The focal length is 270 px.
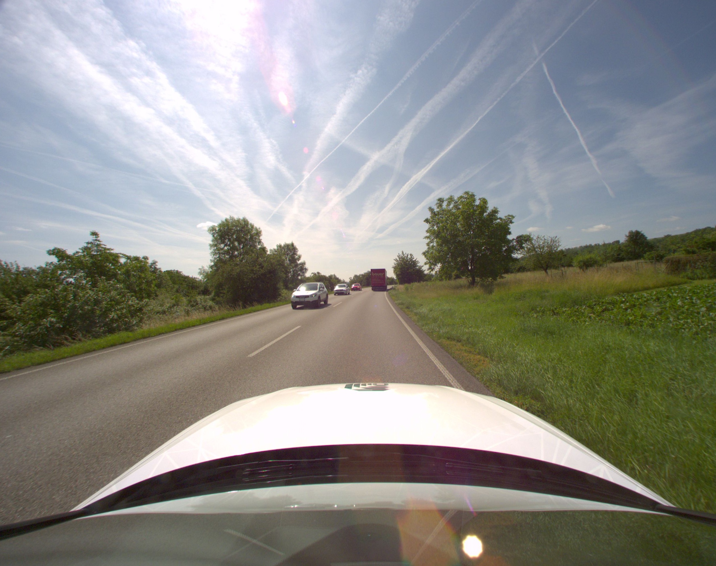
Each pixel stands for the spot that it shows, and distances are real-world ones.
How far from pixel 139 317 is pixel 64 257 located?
1757 centimetres

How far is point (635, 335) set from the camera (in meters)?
5.17

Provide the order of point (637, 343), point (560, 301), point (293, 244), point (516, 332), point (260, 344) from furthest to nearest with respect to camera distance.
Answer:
point (293, 244) > point (560, 301) > point (260, 344) > point (516, 332) > point (637, 343)

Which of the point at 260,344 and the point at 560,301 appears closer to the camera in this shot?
the point at 260,344

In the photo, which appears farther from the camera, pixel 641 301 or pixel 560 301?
pixel 560 301

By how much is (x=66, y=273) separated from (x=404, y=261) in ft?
193

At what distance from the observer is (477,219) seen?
25.2 m

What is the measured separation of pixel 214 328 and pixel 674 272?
26.9 meters

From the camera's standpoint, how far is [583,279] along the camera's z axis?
15.2 meters

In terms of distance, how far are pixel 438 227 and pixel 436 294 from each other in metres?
6.74

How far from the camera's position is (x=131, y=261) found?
28.2 m

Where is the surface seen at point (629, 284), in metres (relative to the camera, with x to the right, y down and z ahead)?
(14.21, 0.18, 14.27)

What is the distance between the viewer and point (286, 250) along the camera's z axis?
4956cm

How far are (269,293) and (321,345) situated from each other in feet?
69.5

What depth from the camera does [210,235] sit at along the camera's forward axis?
31694mm

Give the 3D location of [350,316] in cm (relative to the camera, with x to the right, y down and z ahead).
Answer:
(-58, 160, 1238)

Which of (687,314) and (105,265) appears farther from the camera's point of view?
(105,265)

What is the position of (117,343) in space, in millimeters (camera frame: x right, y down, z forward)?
(-6867, 1706, 7493)

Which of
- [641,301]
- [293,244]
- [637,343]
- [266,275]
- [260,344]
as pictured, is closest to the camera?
[637,343]

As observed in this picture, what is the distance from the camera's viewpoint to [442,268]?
2791 centimetres

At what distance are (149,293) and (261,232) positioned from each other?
61.2 feet

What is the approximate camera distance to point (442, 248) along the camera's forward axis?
2628cm

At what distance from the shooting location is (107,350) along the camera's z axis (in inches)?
265
